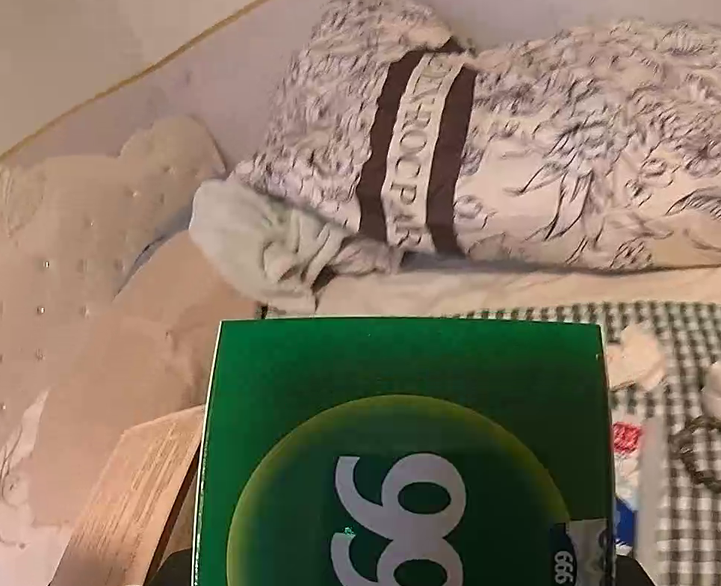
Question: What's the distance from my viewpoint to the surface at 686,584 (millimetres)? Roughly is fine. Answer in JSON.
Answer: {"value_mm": 218}

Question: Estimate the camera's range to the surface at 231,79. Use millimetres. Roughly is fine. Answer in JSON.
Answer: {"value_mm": 1457}

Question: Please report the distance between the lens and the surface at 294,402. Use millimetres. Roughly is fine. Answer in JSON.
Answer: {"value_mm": 85}

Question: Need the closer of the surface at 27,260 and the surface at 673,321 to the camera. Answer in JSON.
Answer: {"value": "surface at 673,321"}

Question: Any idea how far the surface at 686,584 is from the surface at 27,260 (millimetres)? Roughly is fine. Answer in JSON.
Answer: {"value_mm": 1426}

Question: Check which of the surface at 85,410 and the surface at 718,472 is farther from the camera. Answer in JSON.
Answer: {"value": "surface at 85,410"}

